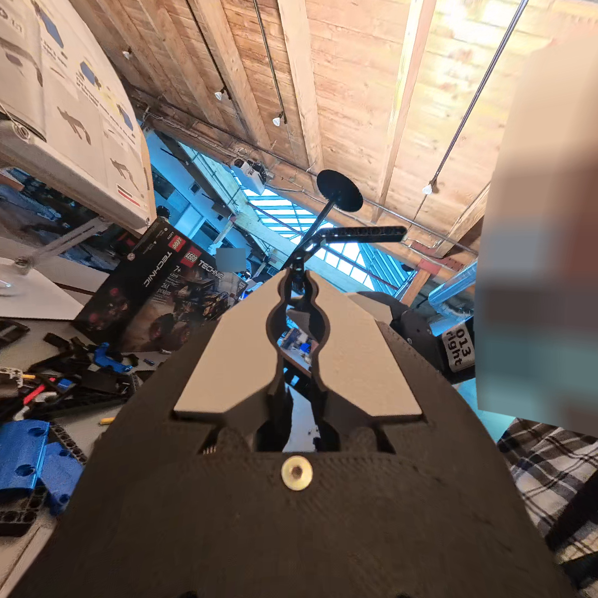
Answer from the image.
* **more distant: the surface at (164, 224) or the surface at (387, 93):** The surface at (387, 93).
* **the surface at (344, 19) depth value:** 7.7 feet.
* **the surface at (472, 230) distance from lens:** 11.6 feet.
* **depth diff the surface at (366, 8) - the surface at (342, 344):** 6.8 feet.
* **the surface at (435, 187) camera range:** 11.2 feet.
